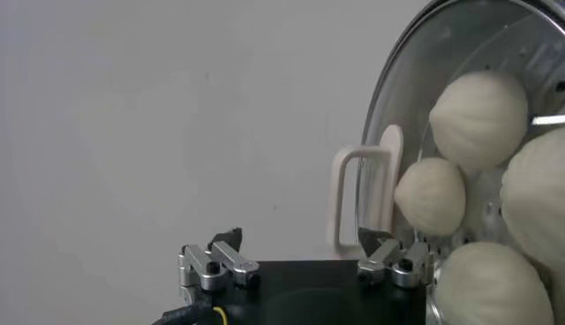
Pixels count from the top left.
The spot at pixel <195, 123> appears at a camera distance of 51.1cm.
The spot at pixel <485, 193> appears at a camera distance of 24.7cm.
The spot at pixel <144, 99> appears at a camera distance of 50.7cm.
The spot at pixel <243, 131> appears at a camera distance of 51.3cm.
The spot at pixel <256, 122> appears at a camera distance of 51.3cm.
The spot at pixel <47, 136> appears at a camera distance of 50.8cm.
